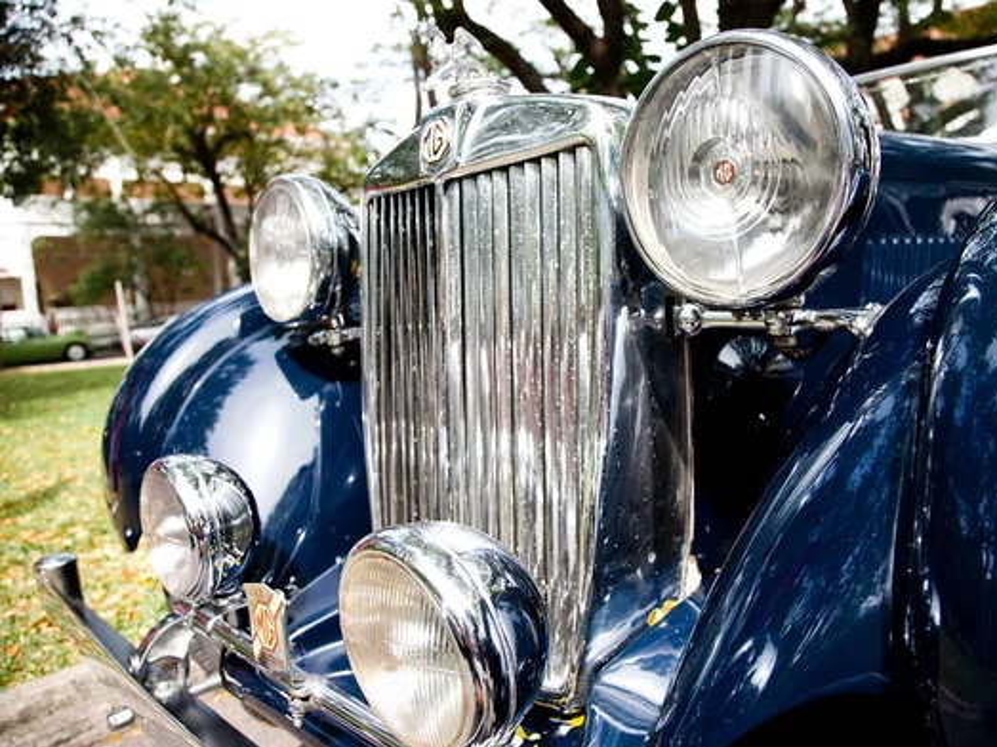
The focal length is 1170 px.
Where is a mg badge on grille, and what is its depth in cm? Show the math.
Location: (267, 625)
Endpoints: (260, 584), (277, 671)
Span in the image = √((277 - 260)² + (671 - 584)²) = 89 px
Actual span ≈ 8.0 cm
Distance = focal length × actual span / span in the image = 1170 × 8.0 / 89 = 105.2 cm
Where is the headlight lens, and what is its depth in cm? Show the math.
Location: (748, 168)
Endpoints: (698, 300), (793, 40)
Span in the image = √((793 - 698)² + (300 - 40)²) = 277 px
Actual span ≈ 21.3 cm
Distance = focal length × actual span / span in the image = 1170 × 21.3 / 277 = 90.0 cm
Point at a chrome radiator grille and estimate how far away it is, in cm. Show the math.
Location: (498, 368)
Endpoints: (475, 174), (548, 692)
Span in the image = √((548 - 475)² + (692 - 174)²) = 523 px
Actual span ≈ 48.4 cm
Distance = focal length × actual span / span in the image = 1170 × 48.4 / 523 = 108.3 cm
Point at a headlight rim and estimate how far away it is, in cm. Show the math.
Location: (849, 185)
Endpoints: (706, 303), (835, 61)
Span in the image = √((835 - 706)² + (303 - 61)²) = 274 px
Actual span ≈ 19.9 cm
Distance = focal length × actual span / span in the image = 1170 × 19.9 / 274 = 85.0 cm
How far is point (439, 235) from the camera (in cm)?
113.6
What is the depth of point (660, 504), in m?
1.052
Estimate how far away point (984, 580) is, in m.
0.701
